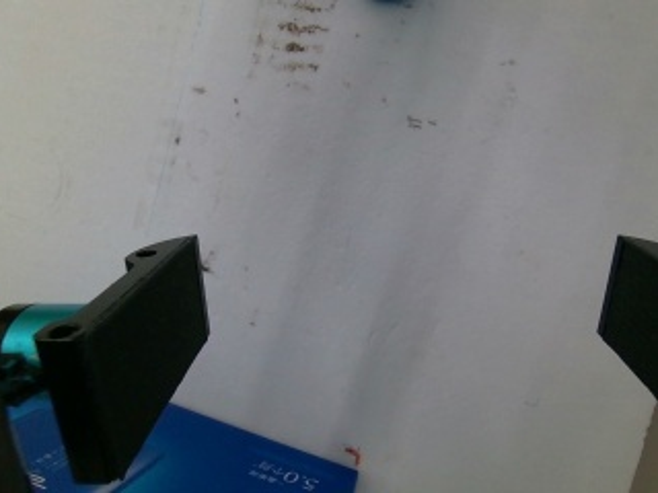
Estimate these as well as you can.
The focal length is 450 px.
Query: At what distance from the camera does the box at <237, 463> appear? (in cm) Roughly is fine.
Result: 23 centimeters
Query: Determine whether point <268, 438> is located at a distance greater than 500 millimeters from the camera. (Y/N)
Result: N
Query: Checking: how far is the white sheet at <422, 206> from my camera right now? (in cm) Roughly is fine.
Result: 24 centimeters
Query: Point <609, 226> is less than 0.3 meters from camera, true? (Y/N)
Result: Y
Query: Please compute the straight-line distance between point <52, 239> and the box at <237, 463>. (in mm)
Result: 175 millimeters
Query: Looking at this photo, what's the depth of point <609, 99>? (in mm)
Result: 223 millimeters
